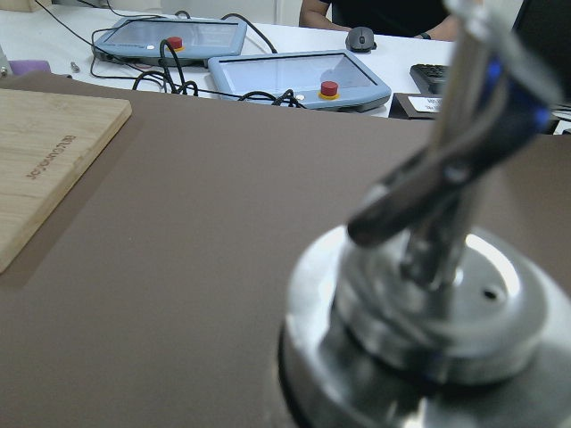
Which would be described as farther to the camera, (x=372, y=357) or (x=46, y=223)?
(x=46, y=223)

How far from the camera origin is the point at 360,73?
779 mm

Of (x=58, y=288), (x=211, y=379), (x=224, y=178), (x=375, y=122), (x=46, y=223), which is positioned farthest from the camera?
(x=375, y=122)

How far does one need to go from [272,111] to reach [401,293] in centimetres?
37.5

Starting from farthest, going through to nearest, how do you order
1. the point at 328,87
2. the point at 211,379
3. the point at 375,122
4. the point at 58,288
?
the point at 328,87
the point at 375,122
the point at 58,288
the point at 211,379

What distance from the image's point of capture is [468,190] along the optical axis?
4.45 inches

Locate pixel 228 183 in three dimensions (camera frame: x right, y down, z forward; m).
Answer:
(-0.052, -0.026, 0.369)

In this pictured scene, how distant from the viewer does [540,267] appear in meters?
0.31

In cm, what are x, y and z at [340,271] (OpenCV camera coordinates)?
(1.9, 2.1, 14.8)

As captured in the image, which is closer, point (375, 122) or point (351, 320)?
point (351, 320)

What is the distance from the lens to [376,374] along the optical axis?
12.8 cm

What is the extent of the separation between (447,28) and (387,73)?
0.54 metres

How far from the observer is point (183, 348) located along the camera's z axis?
0.796 ft

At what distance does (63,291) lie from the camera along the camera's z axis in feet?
0.88

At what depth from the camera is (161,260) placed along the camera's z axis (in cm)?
29.4

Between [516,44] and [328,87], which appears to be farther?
[328,87]

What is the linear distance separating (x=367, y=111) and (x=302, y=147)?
0.33 metres

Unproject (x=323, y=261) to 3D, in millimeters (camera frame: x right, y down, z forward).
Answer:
(14, 19, 162)

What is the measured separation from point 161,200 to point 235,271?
4.03 inches

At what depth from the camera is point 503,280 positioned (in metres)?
0.14

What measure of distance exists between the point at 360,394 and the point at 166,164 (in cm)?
31.1

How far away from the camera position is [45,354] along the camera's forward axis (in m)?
0.23

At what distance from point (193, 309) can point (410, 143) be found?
296 millimetres
